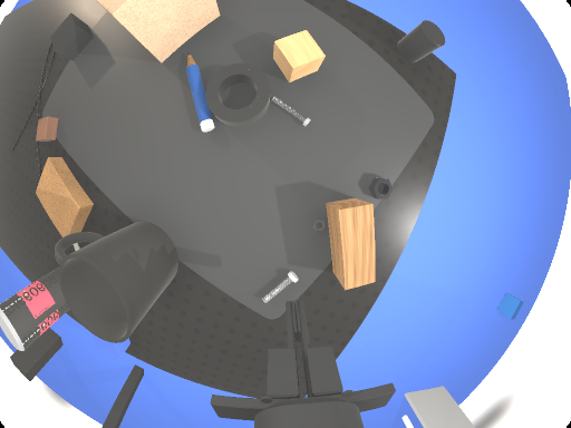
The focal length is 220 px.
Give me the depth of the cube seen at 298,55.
Looks like 14.2 centimetres.
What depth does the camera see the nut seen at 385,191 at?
Roughly 19.7 centimetres.
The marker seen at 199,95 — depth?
Estimated at 15.9 centimetres.
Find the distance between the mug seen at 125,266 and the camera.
The mug seen at 125,266 sits about 11.7 centimetres away.
